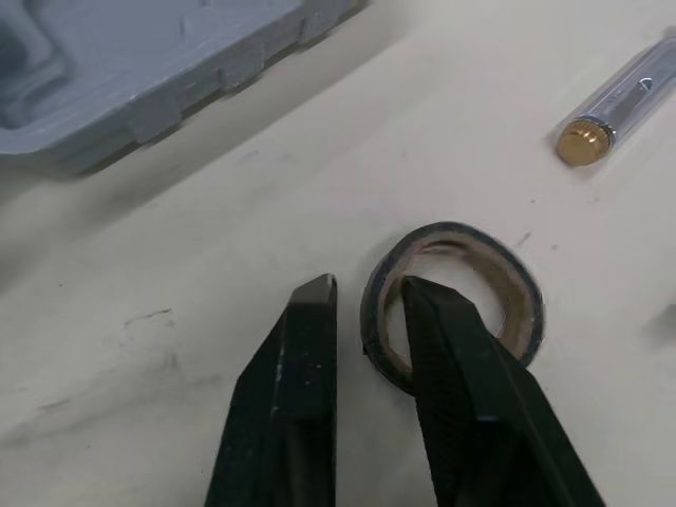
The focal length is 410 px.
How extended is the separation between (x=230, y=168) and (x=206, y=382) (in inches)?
2.17

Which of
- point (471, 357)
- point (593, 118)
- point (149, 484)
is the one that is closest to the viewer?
point (471, 357)

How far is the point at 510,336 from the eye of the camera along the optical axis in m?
0.103

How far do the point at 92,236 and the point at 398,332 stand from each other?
0.080m

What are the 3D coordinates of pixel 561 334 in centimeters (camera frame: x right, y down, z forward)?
(6.0, 2.1, 11.1)

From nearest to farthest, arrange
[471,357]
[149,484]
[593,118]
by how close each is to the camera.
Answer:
[471,357] → [149,484] → [593,118]

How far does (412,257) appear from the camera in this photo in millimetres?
105

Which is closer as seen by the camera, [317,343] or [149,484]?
[317,343]

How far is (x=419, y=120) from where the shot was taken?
0.396 ft

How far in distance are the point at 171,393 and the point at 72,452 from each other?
0.024m

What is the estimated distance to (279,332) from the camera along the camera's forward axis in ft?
0.246

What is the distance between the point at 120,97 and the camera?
0.087 m

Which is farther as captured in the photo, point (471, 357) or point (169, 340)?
point (169, 340)

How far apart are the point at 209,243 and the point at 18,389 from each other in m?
0.054

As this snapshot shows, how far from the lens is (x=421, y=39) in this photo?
0.126 metres

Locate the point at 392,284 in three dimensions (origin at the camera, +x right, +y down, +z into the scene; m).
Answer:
(0.013, 0.007, 0.103)

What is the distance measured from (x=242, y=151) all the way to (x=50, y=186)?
0.159ft

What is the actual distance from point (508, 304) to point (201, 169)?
0.290ft

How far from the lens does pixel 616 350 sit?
0.112 m

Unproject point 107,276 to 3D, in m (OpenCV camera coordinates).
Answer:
(-0.057, 0.005, 0.101)

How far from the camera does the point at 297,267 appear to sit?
0.351 ft

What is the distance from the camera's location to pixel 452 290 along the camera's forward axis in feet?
0.285
